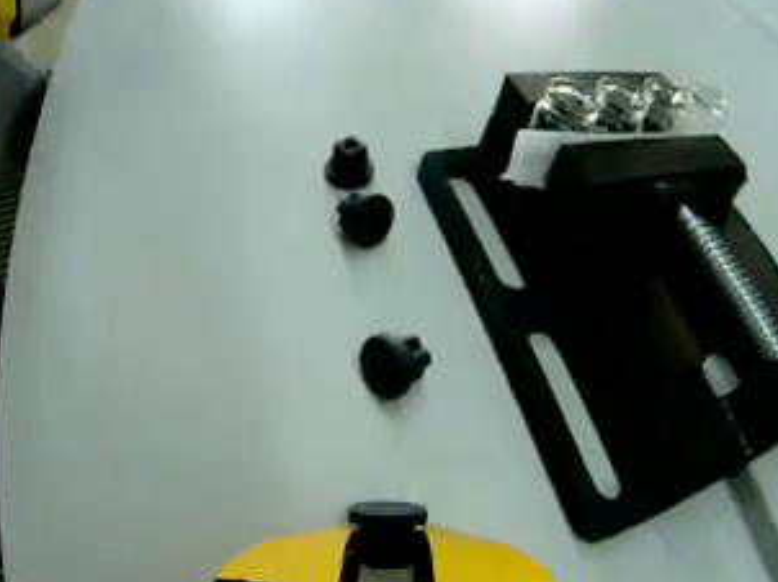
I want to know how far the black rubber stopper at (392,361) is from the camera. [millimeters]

148

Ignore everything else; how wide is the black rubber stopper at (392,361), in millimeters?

19

